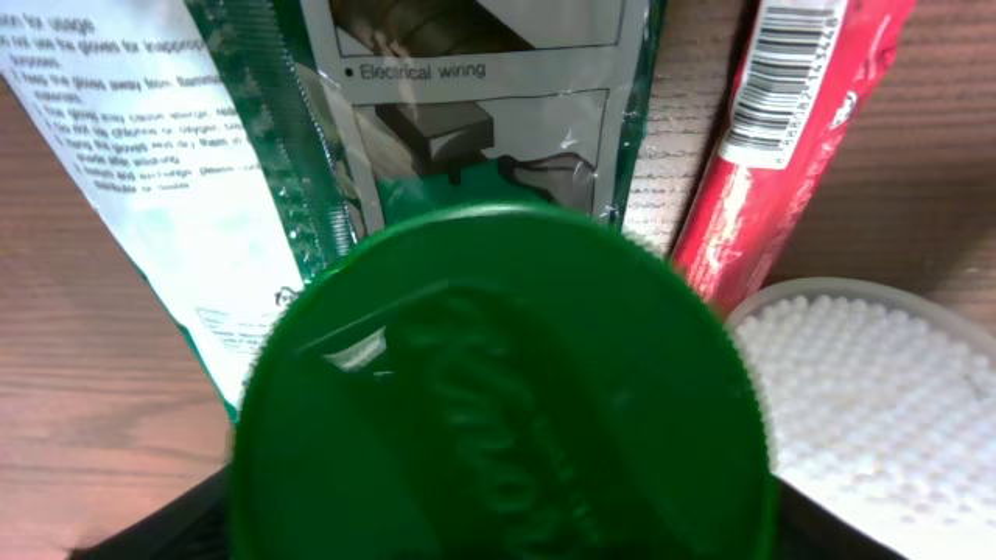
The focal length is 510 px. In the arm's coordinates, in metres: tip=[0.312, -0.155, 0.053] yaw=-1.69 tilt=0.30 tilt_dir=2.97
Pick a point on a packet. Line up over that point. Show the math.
Packet: at (820, 53)
Where the gripper would land: (504, 244)
Error right in the image ≈ 0.060 m
Error up in the image ≈ 0.057 m
Image right, in the arm's axes = (cos(yaw), sin(yaw)) = (cos(-1.69), sin(-1.69)) = (-0.119, -0.993)
Image up, in the arm's axes = (-sin(yaw), cos(yaw)) = (0.993, -0.119)
Move = error right × image right + error up × image up = 0.060 × (-0.119, -0.993) + 0.057 × (0.993, -0.119) = (0.049, -0.066) m
New position = tip + move = (0.312, -0.155) + (0.049, -0.066) = (0.361, -0.221) m
Distance to move = √(0.049² + (-0.066)²) = 0.082 m
Lined up before moving (within 0.02 m)? 0.082 ≥ 0.02, so no
